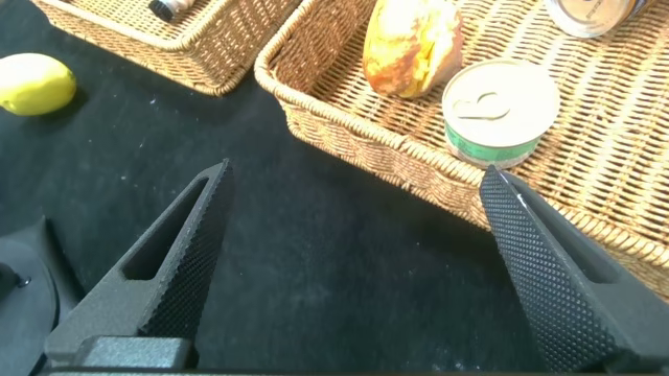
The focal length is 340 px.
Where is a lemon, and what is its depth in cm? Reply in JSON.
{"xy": [38, 83], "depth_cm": 37.0}
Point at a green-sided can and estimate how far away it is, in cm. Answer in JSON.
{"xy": [500, 100], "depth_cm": 21.1}
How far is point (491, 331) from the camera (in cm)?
20.0
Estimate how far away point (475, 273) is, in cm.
21.5
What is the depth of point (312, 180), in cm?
27.5
